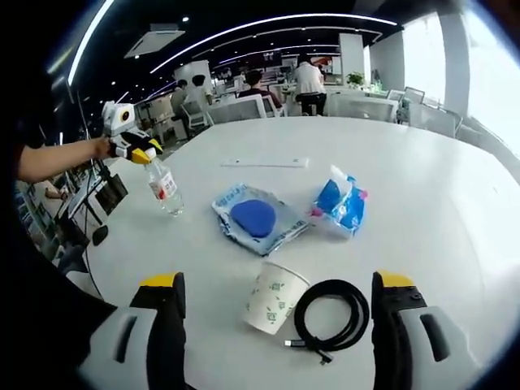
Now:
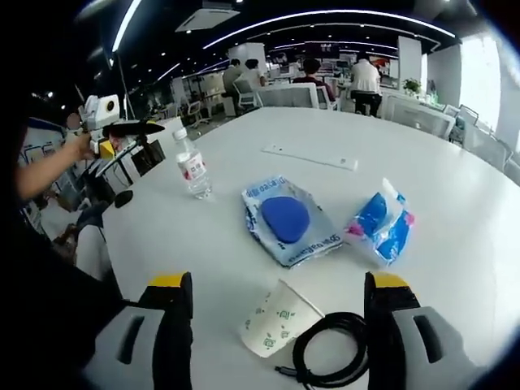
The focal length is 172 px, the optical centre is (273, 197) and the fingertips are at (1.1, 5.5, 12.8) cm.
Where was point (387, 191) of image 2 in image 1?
[336, 175]
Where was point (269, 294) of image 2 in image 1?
[258, 276]
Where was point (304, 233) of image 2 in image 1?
[273, 225]
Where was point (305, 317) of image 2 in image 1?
[294, 286]
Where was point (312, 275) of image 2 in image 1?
[289, 257]
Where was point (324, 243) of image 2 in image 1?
[293, 229]
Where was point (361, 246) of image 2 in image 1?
[325, 224]
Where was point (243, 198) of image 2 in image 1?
[214, 209]
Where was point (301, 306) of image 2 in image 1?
[287, 277]
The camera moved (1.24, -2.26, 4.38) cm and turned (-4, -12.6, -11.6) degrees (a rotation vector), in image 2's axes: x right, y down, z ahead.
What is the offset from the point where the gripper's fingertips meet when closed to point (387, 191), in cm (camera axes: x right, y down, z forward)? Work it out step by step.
Match in image 1: (336, 175)
Lens distortion: large, but it has little effect on this depth
Corrected for the turn = (336, 175) rotated by (4, 12.6, 11.6) degrees = (389, 178)
Disparity in y = 178 - 191 = -13 px
Pixels from centre = 178 - 197 = -19 px
Depth = (focal length * move down - pixels from centre * move ahead) / disparity = (172 * (-2.26) - (-19) * 4.38) / (-13) = (-388.72 - (-83.22)) / (-13) = -305.5 / (-13) = 23.5 cm
Right of the camera ~ 18.3 cm
Down from the camera ~ -1.1 cm
Offset = (right, down, depth) - fingertips = (18.3, -1.1, 23.5) - (1.1, 5.5, 12.8) = (17.2, -6.6, 10.7) cm
Would closing now pinch that exact spot? no
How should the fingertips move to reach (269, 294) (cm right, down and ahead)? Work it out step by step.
Match in image 1: (258, 276)
Lens distortion: too large to triangulate
Estimated depth ~ 17.1 cm
Right of the camera ~ -0.5 cm
Down from the camera ~ 10.8 cm
Offset = (right, down, depth) - fingertips = (-0.5, 10.8, 17.1) - (1.1, 5.5, 12.8) = (-1.6, 5.3, 4.3) cm
Would closing now pinch that exact spot? no
